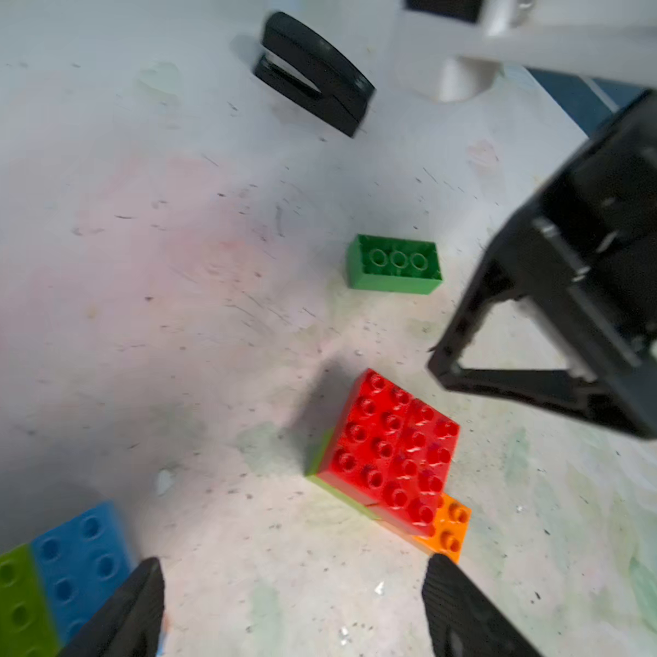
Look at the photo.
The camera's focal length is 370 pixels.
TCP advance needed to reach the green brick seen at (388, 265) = 0.20 m.
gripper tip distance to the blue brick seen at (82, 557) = 0.11 m.
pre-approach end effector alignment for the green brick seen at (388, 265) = 0.07 m right, 0.02 m up.
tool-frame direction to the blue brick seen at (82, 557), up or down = Down.
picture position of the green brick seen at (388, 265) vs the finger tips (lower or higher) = Higher.
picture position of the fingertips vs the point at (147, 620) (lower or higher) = Higher.
